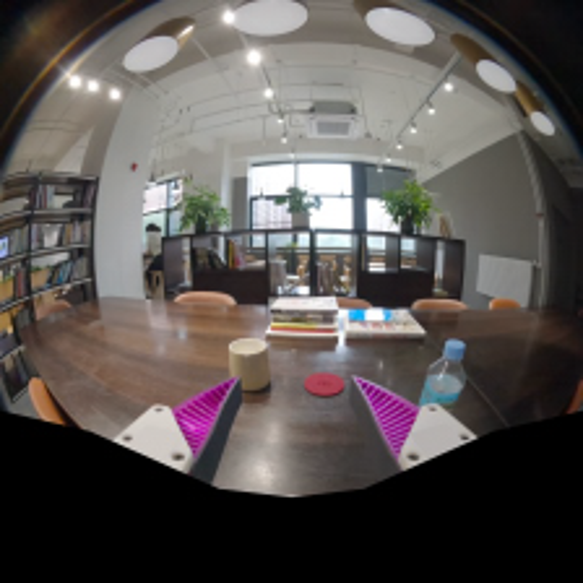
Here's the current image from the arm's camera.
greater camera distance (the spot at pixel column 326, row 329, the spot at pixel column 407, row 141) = the spot at pixel column 407, row 141
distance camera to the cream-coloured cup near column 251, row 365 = 430 mm
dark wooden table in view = yes
